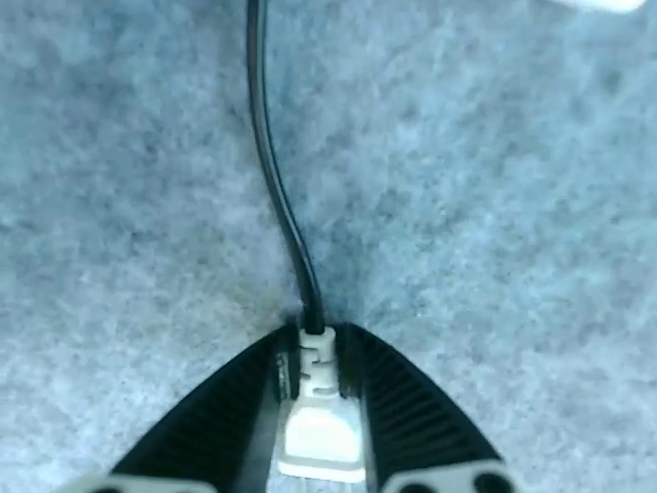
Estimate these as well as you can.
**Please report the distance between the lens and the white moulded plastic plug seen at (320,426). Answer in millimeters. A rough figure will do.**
111

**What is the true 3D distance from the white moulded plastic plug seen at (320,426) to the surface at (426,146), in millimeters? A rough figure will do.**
69

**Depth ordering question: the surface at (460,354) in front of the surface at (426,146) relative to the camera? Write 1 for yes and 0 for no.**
0

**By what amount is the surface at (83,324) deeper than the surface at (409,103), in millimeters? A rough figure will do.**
22

